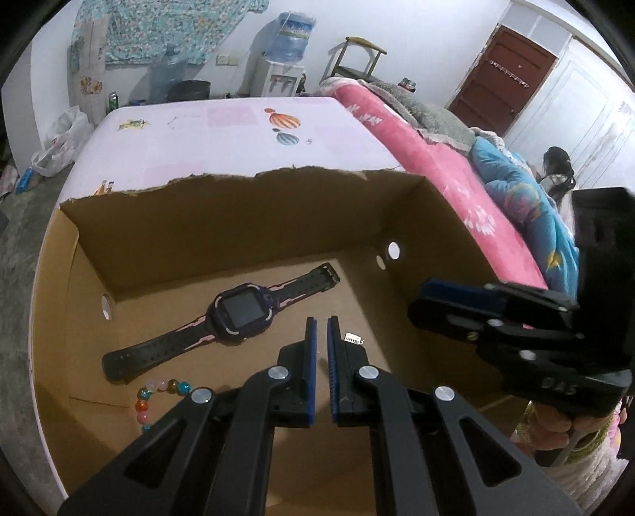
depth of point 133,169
0.241 m
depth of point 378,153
0.424 m
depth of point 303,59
1.360 m
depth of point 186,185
0.121 m
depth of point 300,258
0.244 m
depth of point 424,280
0.232 m
